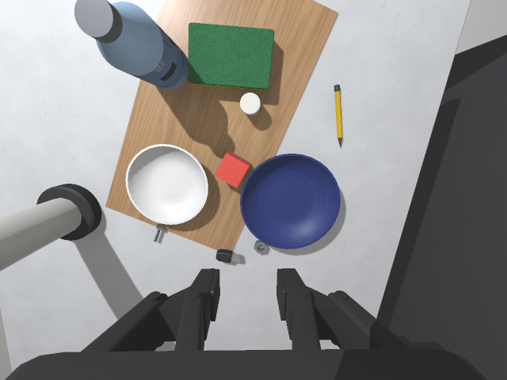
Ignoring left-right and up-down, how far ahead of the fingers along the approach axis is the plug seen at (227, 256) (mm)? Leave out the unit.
245

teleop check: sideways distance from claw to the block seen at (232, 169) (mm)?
22 to the left

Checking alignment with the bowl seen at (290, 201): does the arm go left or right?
right

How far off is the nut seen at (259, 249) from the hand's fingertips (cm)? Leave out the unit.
27.6

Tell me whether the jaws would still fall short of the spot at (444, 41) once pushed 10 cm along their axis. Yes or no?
Yes.

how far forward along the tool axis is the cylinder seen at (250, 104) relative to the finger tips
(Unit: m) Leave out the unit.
0.218

